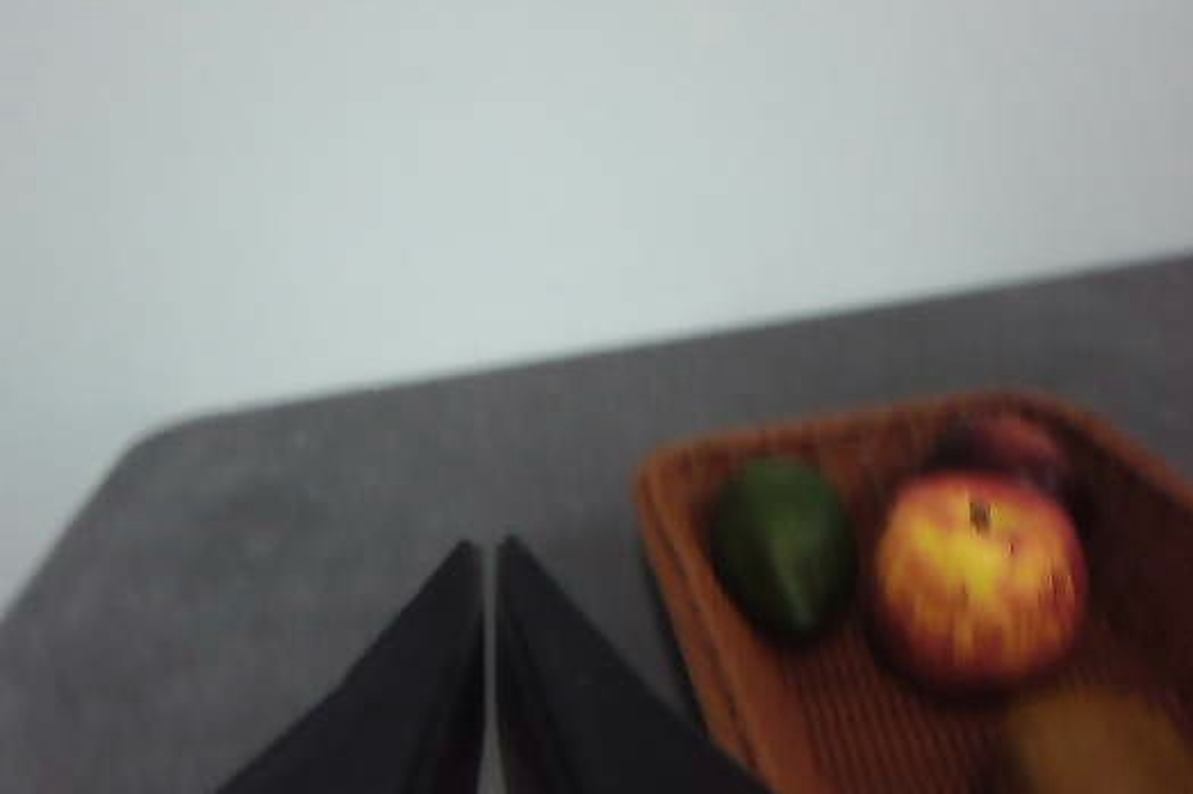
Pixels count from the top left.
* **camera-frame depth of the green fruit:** 15.4 in
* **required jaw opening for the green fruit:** 2.2 in
